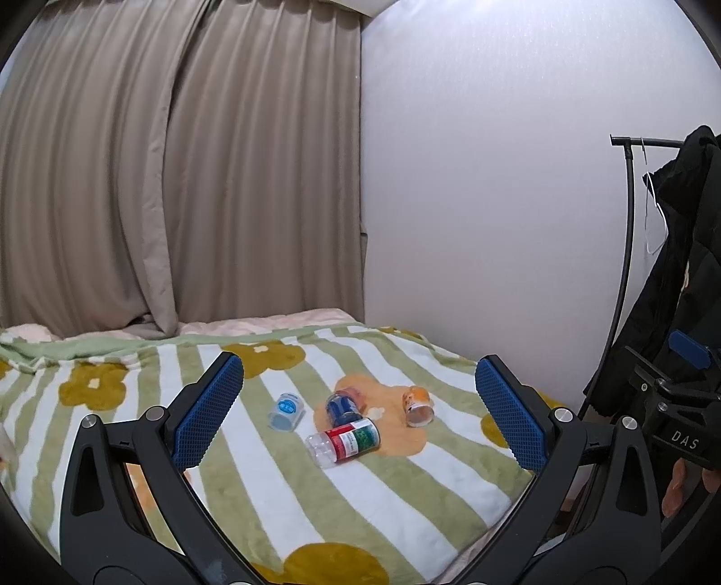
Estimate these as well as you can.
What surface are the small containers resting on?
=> They are on a bed covered with a green and white striped blanket with flower shapes.
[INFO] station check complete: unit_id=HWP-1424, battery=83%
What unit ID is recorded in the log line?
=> The unit ID is HWP-1424.
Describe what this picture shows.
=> An open gripper with blue pads faces several small colourful containers on a striped, flowered blanket, with closed curtains, a pale wall and dark clothing on a rack around it.
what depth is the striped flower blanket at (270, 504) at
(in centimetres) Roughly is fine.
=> ~31 centimeters
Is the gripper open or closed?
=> It is open.
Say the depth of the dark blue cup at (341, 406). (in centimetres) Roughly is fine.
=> ~53 centimeters
